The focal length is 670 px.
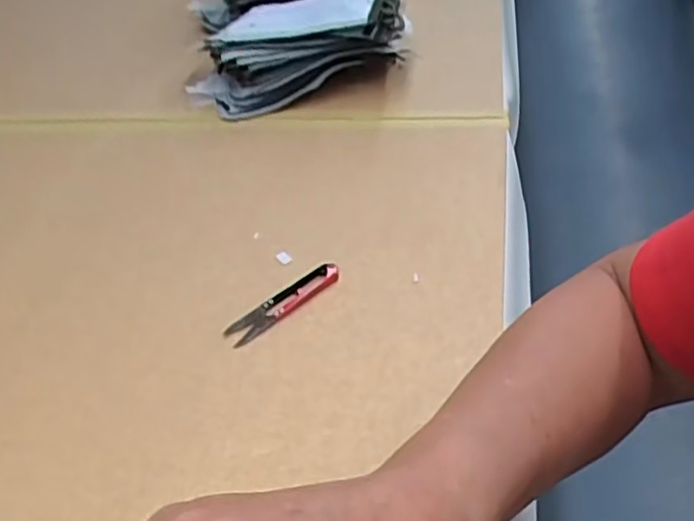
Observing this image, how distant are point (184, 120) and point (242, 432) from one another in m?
0.44

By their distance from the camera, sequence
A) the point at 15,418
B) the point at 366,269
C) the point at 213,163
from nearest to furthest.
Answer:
the point at 15,418, the point at 366,269, the point at 213,163

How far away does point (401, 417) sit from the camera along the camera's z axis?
0.45m

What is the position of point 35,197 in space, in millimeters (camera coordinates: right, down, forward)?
(-304, -61, 689)

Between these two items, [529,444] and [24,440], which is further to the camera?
[24,440]

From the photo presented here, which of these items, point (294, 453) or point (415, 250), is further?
point (415, 250)

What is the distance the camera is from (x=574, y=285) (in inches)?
13.97

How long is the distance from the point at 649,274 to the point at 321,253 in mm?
318

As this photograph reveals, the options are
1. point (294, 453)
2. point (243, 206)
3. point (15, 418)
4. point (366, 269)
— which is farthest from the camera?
point (243, 206)

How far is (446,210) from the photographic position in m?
0.61

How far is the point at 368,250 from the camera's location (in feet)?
1.93

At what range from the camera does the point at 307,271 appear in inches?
22.40

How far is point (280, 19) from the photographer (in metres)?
0.81

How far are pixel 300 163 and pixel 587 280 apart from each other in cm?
40.6

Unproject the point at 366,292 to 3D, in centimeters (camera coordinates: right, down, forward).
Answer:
(1.6, 2.7, 55.1)

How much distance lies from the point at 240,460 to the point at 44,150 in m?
0.46

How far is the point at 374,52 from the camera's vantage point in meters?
0.77

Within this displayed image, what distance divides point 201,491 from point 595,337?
267 mm

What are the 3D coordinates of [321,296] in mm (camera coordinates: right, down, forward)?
(-20, 29, 547)

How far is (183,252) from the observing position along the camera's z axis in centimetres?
61.0

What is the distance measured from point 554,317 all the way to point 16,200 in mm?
563

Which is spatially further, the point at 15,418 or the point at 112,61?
the point at 112,61

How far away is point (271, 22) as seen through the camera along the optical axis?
79.1 centimetres
